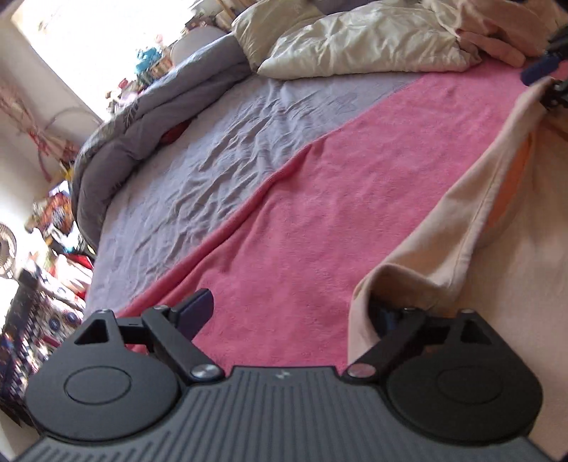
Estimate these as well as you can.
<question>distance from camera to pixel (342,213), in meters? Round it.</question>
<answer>0.21 meters</answer>
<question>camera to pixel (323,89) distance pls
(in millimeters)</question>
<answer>382 millimeters</answer>
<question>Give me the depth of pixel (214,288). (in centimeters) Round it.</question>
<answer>23 centimeters</answer>
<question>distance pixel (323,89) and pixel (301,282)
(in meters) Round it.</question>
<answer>0.33 meters</answer>
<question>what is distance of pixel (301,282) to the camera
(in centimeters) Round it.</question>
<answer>19 centimeters</answer>
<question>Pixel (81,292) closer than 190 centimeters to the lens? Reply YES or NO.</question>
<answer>YES</answer>
